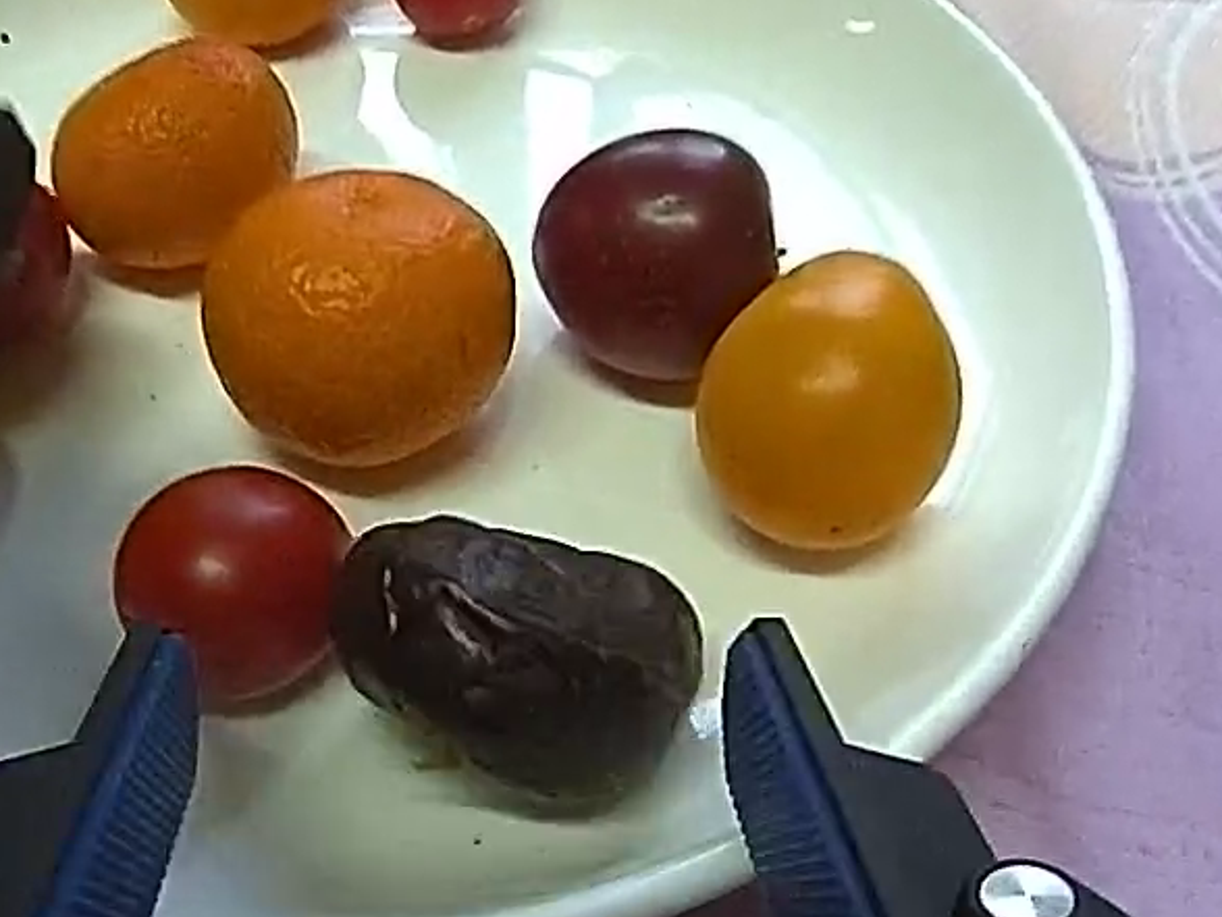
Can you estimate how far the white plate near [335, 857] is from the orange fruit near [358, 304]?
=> approx. 2.9 inches
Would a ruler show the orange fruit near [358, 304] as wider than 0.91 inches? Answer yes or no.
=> yes
